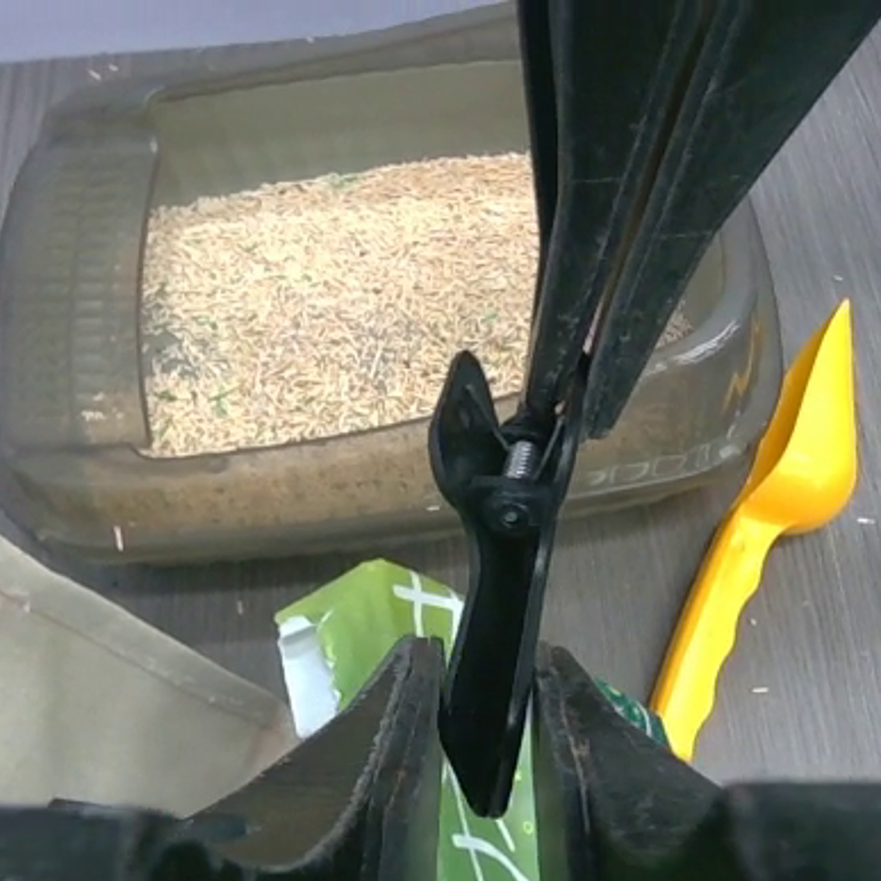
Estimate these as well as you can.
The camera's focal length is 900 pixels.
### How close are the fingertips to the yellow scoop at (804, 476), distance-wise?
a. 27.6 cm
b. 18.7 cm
a

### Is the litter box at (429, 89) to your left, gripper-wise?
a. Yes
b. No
a

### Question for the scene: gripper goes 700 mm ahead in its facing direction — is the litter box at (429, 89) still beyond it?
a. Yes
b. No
b

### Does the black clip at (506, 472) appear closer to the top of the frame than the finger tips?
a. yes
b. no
a

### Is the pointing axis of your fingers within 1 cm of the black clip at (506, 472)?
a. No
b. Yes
a

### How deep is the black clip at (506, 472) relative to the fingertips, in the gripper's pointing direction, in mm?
16 mm

